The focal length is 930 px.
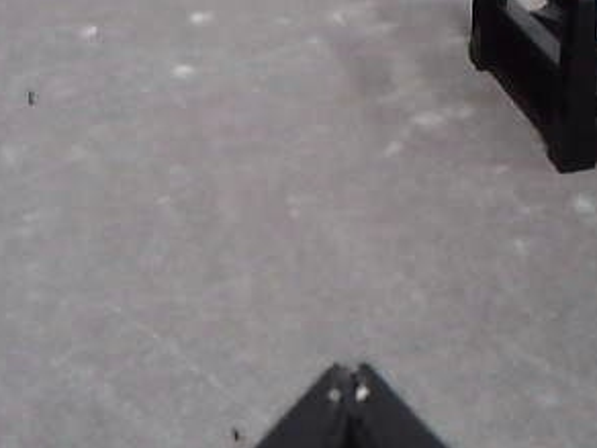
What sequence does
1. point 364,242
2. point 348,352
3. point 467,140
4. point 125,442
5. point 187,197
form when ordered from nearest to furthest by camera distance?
1. point 125,442
2. point 348,352
3. point 364,242
4. point 187,197
5. point 467,140

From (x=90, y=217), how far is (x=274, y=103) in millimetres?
118

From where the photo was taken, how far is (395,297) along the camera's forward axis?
1.062 ft

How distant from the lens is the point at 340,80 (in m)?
0.47

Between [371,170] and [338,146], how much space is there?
27 millimetres

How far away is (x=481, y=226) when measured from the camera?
356mm

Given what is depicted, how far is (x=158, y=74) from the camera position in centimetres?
48.3

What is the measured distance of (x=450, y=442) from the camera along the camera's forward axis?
0.878ft

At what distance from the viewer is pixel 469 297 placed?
0.32 metres

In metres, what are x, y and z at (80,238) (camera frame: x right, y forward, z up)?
(-0.084, 0.365, -0.005)

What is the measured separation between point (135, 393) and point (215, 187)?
0.12 meters

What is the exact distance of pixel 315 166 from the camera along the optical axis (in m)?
0.40

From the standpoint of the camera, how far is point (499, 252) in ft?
1.12

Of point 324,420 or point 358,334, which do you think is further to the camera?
point 358,334

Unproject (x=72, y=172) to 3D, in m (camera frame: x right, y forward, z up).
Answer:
(-0.097, 0.405, 0.022)

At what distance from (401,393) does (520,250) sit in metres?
0.09

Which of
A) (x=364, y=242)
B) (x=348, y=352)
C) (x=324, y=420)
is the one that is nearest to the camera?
(x=324, y=420)

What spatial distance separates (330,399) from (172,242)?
0.25 m

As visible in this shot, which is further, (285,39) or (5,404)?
(285,39)

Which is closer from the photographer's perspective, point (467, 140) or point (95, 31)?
point (467, 140)

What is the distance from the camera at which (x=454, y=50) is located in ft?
1.61

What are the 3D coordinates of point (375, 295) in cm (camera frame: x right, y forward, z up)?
(2.7, 32.6, -2.5)

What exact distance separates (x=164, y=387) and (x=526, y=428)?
4.40 inches
